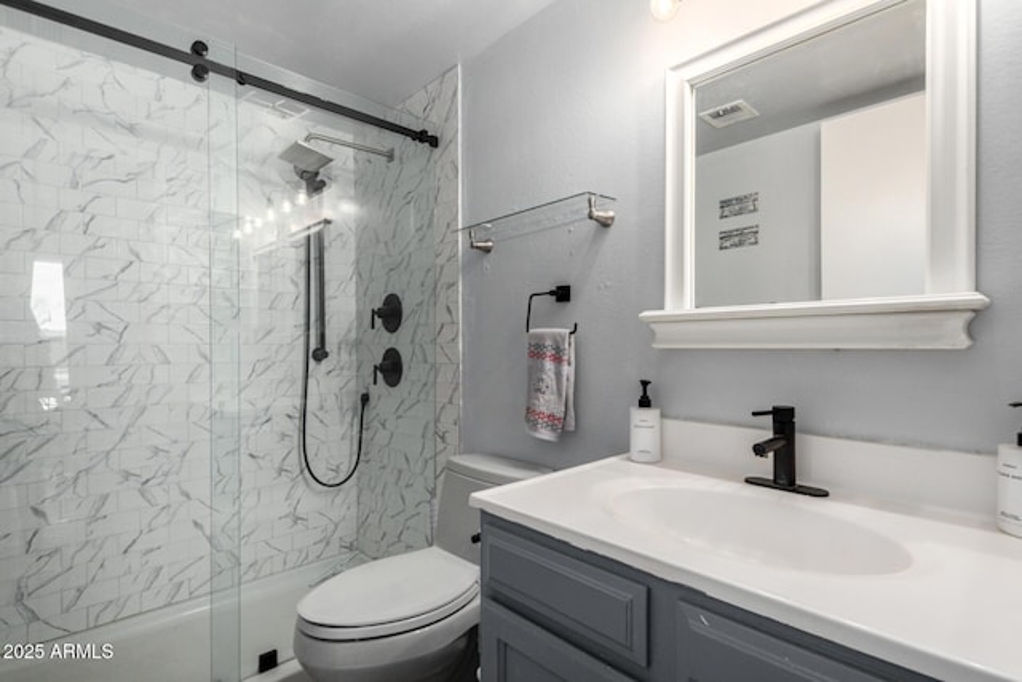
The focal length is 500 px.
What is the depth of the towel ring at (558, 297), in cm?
156.1
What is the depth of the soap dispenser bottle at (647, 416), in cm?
126.5
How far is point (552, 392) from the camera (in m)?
1.50
